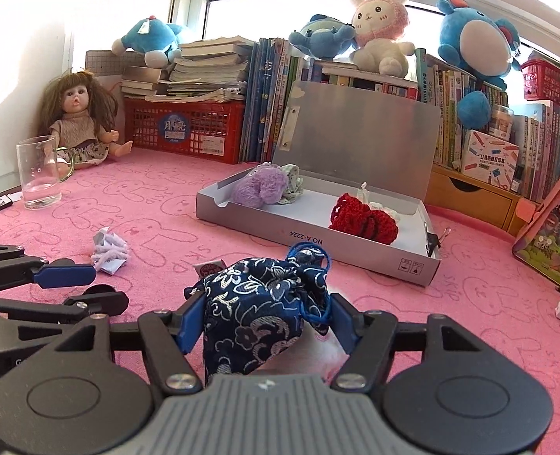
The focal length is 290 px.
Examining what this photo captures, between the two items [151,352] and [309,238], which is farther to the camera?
[309,238]

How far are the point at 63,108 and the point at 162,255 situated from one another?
484mm

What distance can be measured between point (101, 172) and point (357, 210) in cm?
48.5

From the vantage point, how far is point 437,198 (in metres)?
0.525

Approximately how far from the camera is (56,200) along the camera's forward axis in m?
0.354

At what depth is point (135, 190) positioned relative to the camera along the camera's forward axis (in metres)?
0.429

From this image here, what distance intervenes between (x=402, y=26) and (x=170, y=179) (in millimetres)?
605

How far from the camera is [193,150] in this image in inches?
26.34

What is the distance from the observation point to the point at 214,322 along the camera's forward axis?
11.7 cm

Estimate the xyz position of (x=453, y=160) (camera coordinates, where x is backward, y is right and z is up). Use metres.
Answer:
(-0.544, 0.382, 0.146)

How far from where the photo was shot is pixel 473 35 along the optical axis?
412mm

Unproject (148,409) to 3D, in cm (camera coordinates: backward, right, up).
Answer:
(-4.4, -2.5, -3.6)

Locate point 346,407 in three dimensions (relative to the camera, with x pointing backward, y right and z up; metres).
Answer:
(-0.048, 0.013, -0.035)

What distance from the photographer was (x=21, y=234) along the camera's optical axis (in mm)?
263

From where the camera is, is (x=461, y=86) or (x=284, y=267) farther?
(x=461, y=86)

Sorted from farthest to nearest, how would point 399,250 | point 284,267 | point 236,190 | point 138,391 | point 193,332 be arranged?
1. point 236,190
2. point 399,250
3. point 284,267
4. point 193,332
5. point 138,391

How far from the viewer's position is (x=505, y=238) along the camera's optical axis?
1.495 ft

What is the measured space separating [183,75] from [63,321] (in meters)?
0.645

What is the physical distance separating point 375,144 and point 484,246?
281 millimetres

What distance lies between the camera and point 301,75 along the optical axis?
1.854ft

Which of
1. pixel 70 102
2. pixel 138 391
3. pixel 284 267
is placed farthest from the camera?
pixel 70 102

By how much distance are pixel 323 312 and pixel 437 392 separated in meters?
0.078

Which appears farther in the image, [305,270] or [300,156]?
[300,156]
